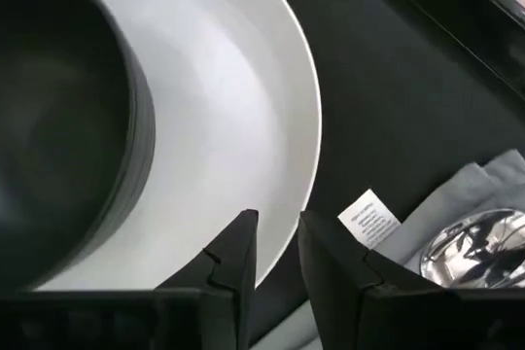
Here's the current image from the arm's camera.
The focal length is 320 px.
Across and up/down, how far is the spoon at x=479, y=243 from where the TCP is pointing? Right 4.4 inches, then down 1.5 inches.
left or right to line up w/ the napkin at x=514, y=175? Right.
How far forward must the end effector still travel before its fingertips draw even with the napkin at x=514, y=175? 2.6 inches.
